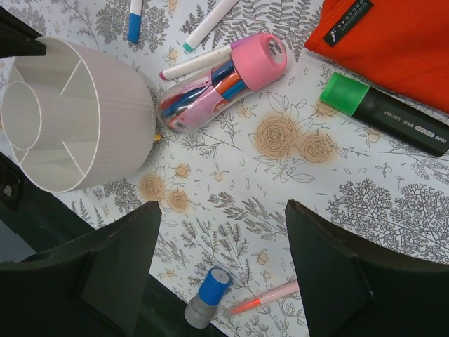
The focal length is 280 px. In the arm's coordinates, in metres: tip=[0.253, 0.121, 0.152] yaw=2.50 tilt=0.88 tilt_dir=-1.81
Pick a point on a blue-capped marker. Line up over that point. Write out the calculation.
Blue-capped marker: pixel (200, 310)
Going straight down, the gripper lands at: (284, 180)
Gap right in the image: about -0.084 m
Gap up in the image: about -0.146 m
Image right, in the arm's axes = (cos(yaw), sin(yaw)) = (cos(2.50), sin(2.50)) = (-0.801, 0.598)
Image up, in the arm's axes = (-sin(yaw), cos(yaw)) = (-0.598, -0.801)
Move = gap right * image right + gap up * image up = -0.084 * (-0.801, 0.598) + (-0.146) * (-0.598, -0.801) = (0.155, 0.067) m
Target = tip + move = (0.253, 0.121) + (0.155, 0.067) = (0.408, 0.188) m
Length of the move = sqrt(0.155^2 + 0.067^2) = 0.169 m
Lined up to begin with (within 0.02 m)? 0.169 >= 0.02, so no
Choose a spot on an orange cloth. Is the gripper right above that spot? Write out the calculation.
Orange cloth: pixel (396, 47)
Going straight down, the gripper lands at: (284, 180)
Gap right in the image: about 0.088 m
Gap up in the image: about 0.106 m
Image right, in the arm's axes = (cos(yaw), sin(yaw)) = (cos(2.50), sin(2.50)) = (-0.801, 0.598)
Image up, in the arm's axes = (-sin(yaw), cos(yaw)) = (-0.598, -0.801)
Move = gap right * image right + gap up * image up = 0.088 * (-0.801, 0.598) + 0.106 * (-0.598, -0.801) = (-0.134, -0.032) m
Target = tip + move = (0.253, 0.121) + (-0.134, -0.032) = (0.119, 0.089) m
Length of the move = sqrt((-0.134)^2 + (-0.032)^2) = 0.138 m
Lined up (within 0.02 m)? 0.138 >= 0.02, so no
